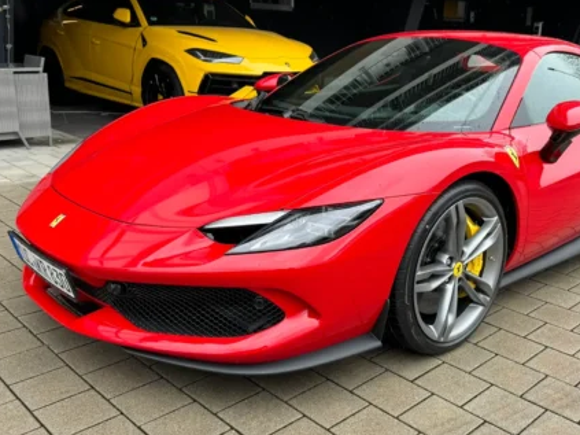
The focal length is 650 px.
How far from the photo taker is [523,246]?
2778mm

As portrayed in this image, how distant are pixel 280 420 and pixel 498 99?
5.41 ft

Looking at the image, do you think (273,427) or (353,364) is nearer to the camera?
(273,427)

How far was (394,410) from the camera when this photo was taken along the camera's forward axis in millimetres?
2180

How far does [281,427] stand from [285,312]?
0.38 m

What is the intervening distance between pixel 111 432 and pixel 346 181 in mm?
1090

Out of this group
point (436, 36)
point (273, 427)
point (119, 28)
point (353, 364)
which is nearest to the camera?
point (273, 427)

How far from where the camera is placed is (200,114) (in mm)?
3156

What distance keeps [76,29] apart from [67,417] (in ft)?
23.3

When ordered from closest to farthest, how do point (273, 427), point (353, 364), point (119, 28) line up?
point (273, 427) < point (353, 364) < point (119, 28)

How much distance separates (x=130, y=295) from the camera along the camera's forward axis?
2151 millimetres

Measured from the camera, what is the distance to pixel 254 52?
6.80 metres

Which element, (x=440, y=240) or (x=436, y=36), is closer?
(x=440, y=240)

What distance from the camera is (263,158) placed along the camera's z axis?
7.93ft

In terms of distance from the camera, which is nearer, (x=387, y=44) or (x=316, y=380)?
(x=316, y=380)

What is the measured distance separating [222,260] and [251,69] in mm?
4862

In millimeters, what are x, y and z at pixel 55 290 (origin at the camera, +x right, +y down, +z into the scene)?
(-889, 277, 2548)

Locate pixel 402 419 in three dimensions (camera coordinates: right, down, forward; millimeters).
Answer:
(375, 671, 2133)

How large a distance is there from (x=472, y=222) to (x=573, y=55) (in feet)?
4.48

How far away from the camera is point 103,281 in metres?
2.19

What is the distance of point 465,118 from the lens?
106 inches

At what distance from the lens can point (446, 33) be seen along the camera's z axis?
11.1 ft

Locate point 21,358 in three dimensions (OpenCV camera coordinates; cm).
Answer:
(-100, 53, 252)
